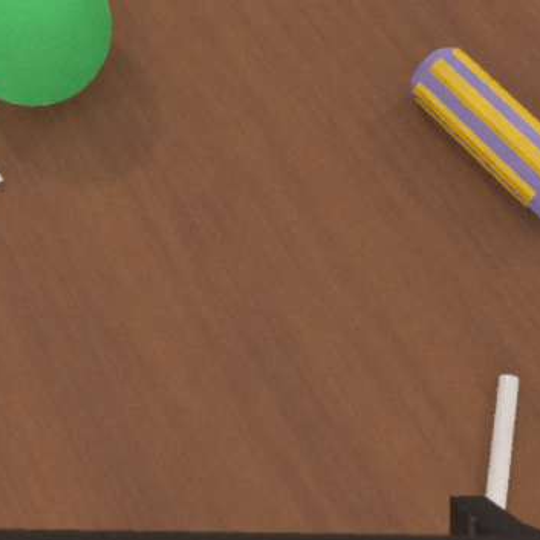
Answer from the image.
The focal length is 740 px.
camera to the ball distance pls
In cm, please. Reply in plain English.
From the lens, the ball is about 24.3 cm away.
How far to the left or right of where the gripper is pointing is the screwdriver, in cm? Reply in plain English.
Lining my fingers up with the screwdriver takes a sideways move of 10.5 cm right.
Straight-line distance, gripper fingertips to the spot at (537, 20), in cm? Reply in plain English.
Straight-line range from the fingertips to the spot at (537, 20): 24.9 cm.
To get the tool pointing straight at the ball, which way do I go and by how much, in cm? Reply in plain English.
For the TCP to aim directly at the ball, the required in-plane correction is 6.4 cm left and 13.0 cm up.
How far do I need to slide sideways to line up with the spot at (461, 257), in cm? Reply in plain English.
The off-center distance of the spot at (461, 257) from the gripper centerline is 8.5 cm right.
